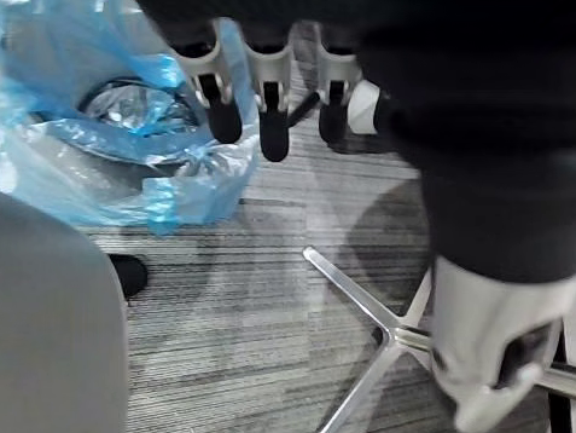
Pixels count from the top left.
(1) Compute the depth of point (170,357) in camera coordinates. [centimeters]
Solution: About 56.8 centimeters.
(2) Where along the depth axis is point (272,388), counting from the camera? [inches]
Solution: About 24.4 inches.
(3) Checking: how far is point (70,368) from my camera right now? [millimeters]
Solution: About 133 millimeters.
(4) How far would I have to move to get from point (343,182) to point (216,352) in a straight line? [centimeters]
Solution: About 38.1 centimeters.
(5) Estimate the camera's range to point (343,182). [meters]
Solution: About 0.711 meters.
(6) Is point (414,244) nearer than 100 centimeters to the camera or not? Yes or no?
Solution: Yes.
